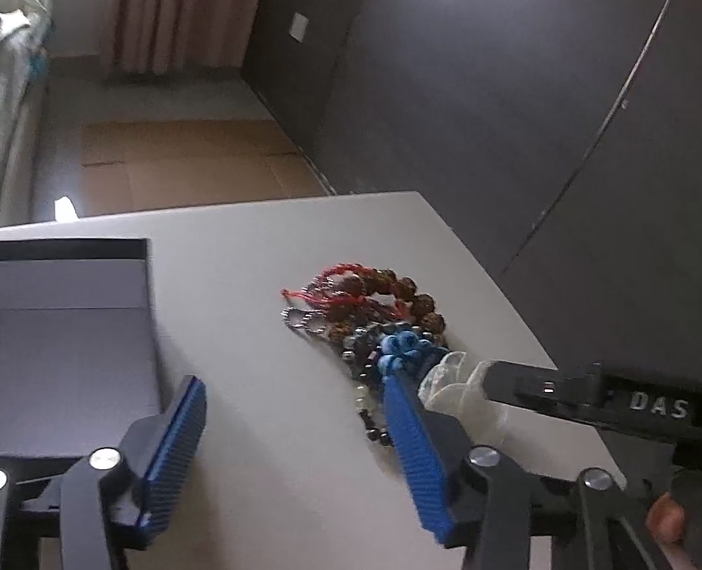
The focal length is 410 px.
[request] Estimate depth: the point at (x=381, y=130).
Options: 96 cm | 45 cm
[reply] 96 cm
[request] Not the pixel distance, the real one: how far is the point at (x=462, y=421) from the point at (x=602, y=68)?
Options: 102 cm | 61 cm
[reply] 61 cm
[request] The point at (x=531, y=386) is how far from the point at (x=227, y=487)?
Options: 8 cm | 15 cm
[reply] 15 cm
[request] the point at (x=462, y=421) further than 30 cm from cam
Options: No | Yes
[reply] No
